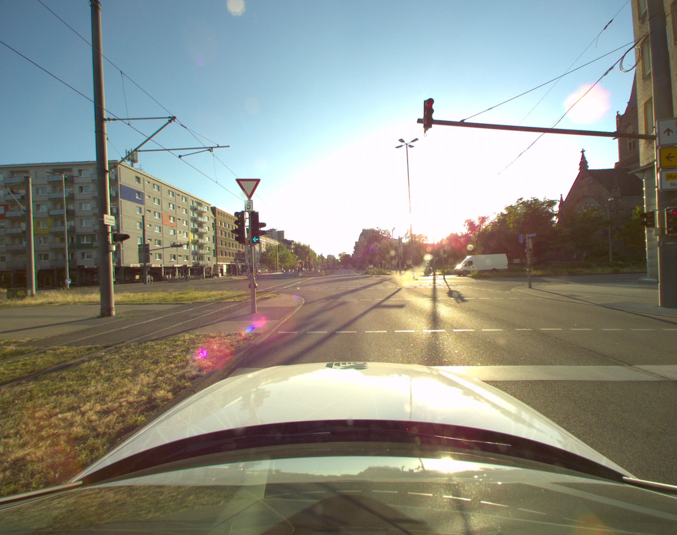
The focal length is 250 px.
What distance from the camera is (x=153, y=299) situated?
12875 millimetres

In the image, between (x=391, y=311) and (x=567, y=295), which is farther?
(x=567, y=295)

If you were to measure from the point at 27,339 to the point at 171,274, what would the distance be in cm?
6272

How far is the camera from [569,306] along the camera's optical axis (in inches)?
367

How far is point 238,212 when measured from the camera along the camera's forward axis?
8.68 m

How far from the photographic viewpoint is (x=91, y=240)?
43170 millimetres

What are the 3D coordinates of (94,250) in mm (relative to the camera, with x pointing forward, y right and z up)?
(43078, -42244, 2562)

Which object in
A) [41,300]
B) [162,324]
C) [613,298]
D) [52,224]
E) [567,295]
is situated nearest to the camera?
[162,324]

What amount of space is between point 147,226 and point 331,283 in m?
45.7

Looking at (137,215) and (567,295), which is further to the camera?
(137,215)

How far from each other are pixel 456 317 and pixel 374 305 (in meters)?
3.31

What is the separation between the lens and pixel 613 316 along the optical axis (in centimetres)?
737

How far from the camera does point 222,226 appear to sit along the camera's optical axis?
78657 mm

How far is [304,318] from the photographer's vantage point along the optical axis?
7.69 metres

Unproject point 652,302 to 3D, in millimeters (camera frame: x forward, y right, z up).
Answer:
(9076, 11062, -1276)

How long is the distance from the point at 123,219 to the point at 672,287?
208 ft

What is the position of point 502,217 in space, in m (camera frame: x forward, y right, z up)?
(58.82, 36.90, 11.09)

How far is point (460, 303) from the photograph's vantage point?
994 cm

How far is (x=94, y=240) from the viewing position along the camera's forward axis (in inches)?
1697

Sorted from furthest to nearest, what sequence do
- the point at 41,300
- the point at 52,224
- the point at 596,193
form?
the point at 596,193 > the point at 52,224 > the point at 41,300

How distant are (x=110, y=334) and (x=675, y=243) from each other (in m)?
80.9

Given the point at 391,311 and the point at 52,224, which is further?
the point at 52,224

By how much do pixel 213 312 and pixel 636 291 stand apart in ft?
60.2
